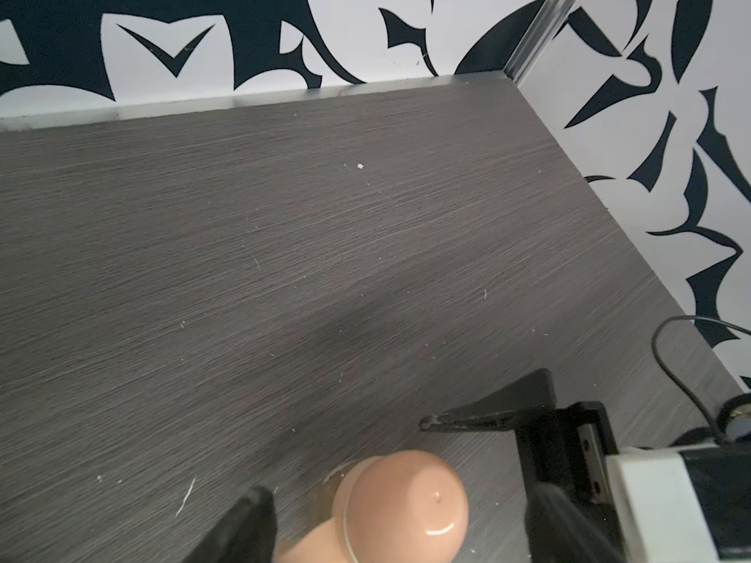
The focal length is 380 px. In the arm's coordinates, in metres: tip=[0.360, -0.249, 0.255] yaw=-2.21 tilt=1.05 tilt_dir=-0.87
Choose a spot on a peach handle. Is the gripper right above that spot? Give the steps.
Peach handle: pixel (310, 549)
Where the gripper would land: (280, 527)
Offset right in the picture ≈ 0.008 m
Offset up in the picture ≈ -0.011 m
Picture right, in the arm's axes = (cos(yaw), sin(yaw)) = (cos(-2.21), sin(-2.21)) = (-0.597, -0.803)
Picture up, in the arm's axes = (-sin(yaw), cos(yaw)) = (0.803, -0.597)
Move = offset right × picture right + offset up × picture up = 0.008 × (-0.597, -0.803) + (-0.011) × (0.803, -0.597) = (-0.014, 0.000) m
Goal = tip + move = (0.360, -0.249) + (-0.014, 0.000) = (0.346, -0.249) m
Length of the move = √((-0.014)² + 0.000²) = 0.014 m
Lined up (within 0.02 m)? 0.014 < 0.02, so yes
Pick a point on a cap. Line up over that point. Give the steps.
Cap: pixel (402, 518)
Where the gripper would land: (280, 527)
Offset right in the picture ≈ 0.042 m
Offset up in the picture ≈ 0.002 m
Picture right, in the arm's axes = (cos(yaw), sin(yaw)) = (cos(-2.21), sin(-2.21)) = (-0.597, -0.803)
Picture up, in the arm's axes = (-sin(yaw), cos(yaw)) = (0.803, -0.597)
Move = offset right × picture right + offset up × picture up = 0.042 × (-0.597, -0.803) + 0.002 × (0.803, -0.597) = (-0.023, -0.035) m
Goal = tip + move = (0.360, -0.249) + (-0.023, -0.035) = (0.337, -0.284) m
Length of the move = √((-0.023)² + (-0.035)²) = 0.042 m
Lined up to begin with (within 0.02 m)? 0.042 ≥ 0.02, so no
